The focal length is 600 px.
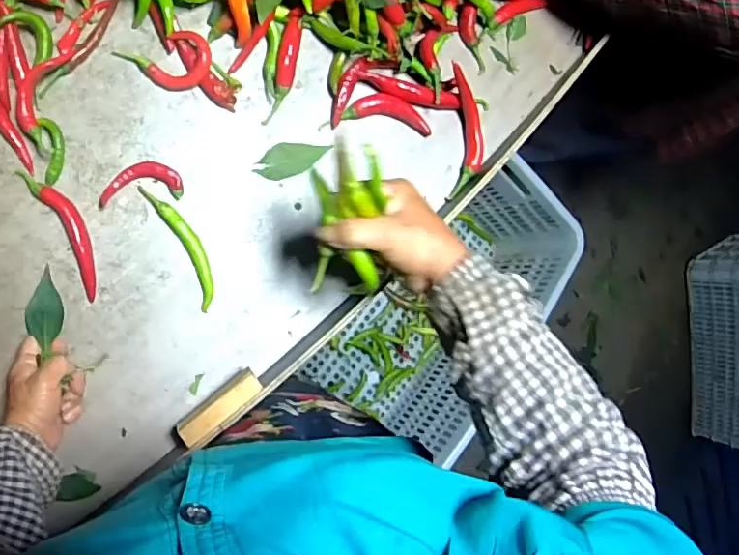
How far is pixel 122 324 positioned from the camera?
1.794 ft

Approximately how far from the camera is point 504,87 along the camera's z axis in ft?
2.191

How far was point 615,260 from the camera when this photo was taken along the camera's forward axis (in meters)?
1.713

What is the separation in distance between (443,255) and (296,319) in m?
0.207

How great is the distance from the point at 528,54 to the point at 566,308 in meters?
1.044

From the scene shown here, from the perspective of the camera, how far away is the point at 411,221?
1.479 ft

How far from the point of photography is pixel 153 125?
55.8 centimetres

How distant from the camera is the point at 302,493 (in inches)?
10.91

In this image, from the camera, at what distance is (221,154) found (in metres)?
0.578

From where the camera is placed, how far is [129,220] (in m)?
0.548

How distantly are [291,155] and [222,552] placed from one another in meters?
0.434

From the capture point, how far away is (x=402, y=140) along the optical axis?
0.635 meters

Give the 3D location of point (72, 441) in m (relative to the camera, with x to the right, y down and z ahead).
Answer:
(-0.292, 0.174, 0.535)

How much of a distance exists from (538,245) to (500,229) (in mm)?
128

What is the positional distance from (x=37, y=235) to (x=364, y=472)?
0.426 m

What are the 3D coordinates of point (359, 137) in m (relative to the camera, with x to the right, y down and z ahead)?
(-0.007, -0.145, 0.615)

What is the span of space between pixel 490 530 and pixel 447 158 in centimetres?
46.1

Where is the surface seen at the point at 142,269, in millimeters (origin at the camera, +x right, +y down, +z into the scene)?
(-221, -7, 553)
